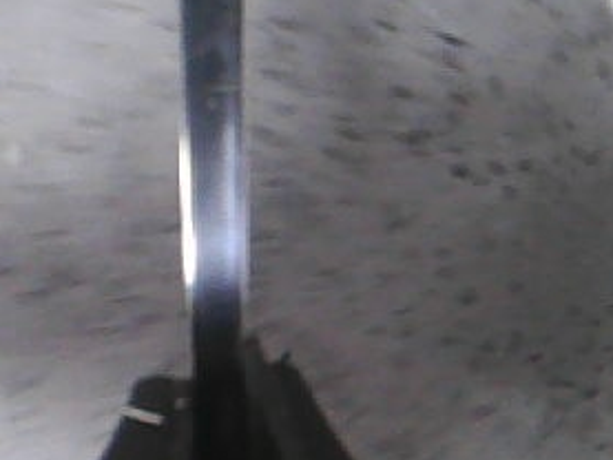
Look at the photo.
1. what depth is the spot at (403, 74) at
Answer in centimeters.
About 16cm
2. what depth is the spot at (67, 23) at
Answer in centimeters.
About 15cm
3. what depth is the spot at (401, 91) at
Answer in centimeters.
About 16cm
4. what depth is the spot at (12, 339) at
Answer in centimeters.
About 16cm
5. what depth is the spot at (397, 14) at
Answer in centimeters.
About 16cm
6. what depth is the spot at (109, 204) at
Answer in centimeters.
About 16cm
